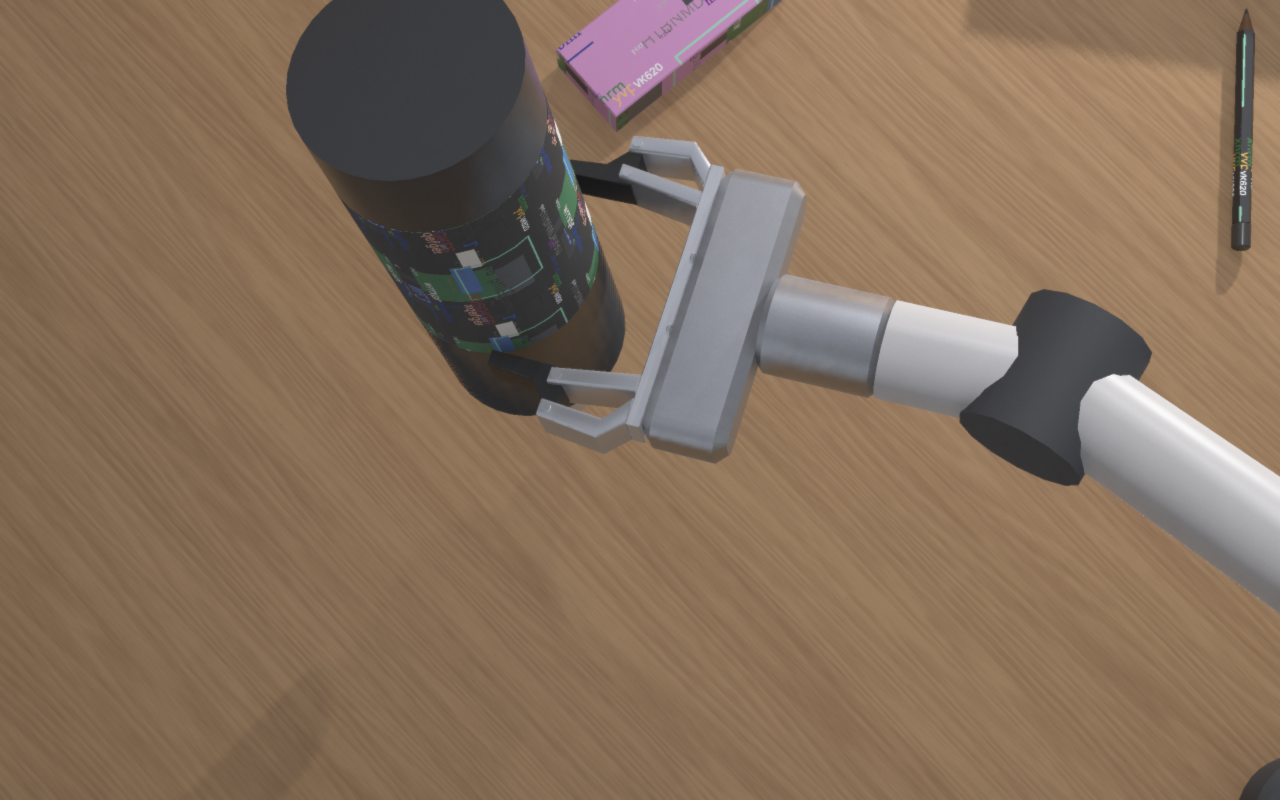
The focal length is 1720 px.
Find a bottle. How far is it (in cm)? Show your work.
Position in the image: (459, 183)
Endpoints: (363, 234), (567, 157)
Span in the image = √((567 − 363)² + (234 − 157)²) = 218 px
Actual span ≈ 8.4 cm
Depth = focal length × actual span ÷ span in the image = 1720 × 8.4 ÷ 218 = 66.3 cm
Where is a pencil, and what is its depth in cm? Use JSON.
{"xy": [1243, 136], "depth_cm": 97.2}
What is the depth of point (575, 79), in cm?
97.8
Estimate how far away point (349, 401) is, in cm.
95.4
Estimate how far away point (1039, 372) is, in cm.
67.5
